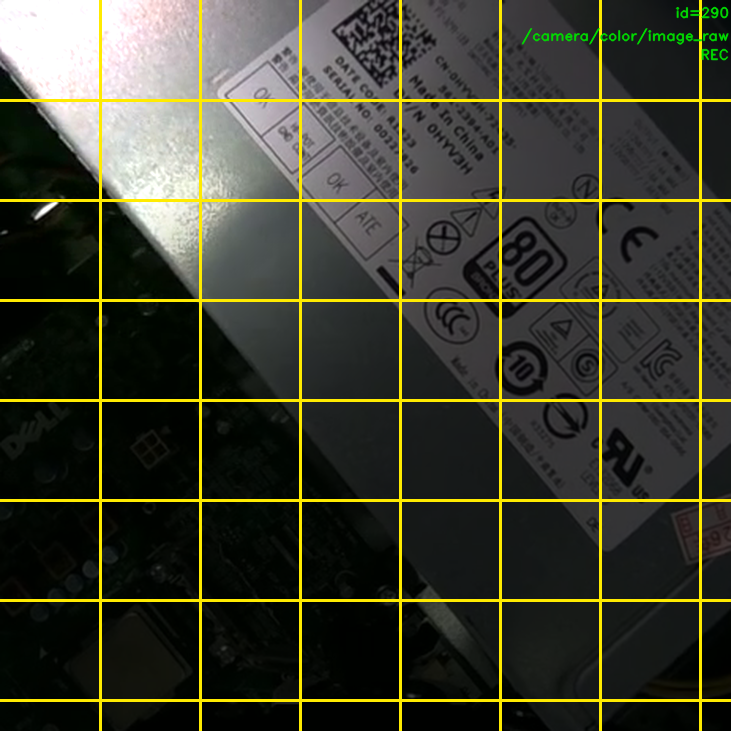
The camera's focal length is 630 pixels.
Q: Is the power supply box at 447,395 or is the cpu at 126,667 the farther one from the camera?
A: That would be the cpu.
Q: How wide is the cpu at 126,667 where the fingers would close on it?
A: Roughly 3.2 cm.
